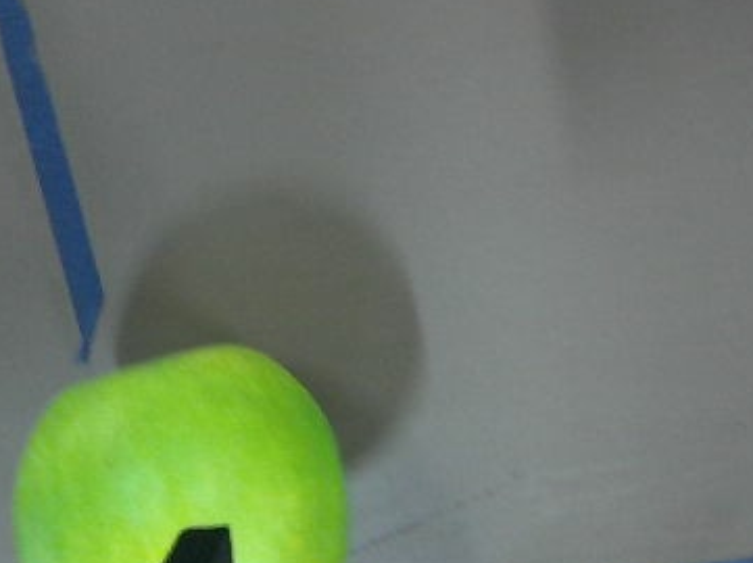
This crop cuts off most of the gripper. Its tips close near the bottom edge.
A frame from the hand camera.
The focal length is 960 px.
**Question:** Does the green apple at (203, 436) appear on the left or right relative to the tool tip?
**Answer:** left

